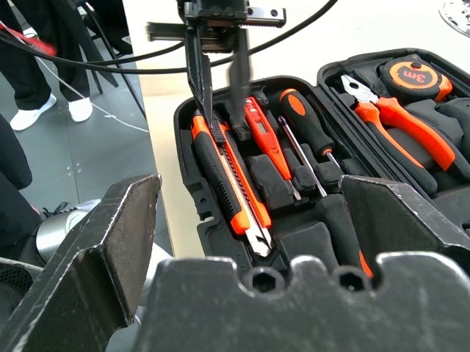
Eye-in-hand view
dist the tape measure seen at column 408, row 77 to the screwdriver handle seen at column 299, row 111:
12cm
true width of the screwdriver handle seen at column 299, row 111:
2cm
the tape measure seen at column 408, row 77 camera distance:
29cm
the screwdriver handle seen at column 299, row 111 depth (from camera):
27cm
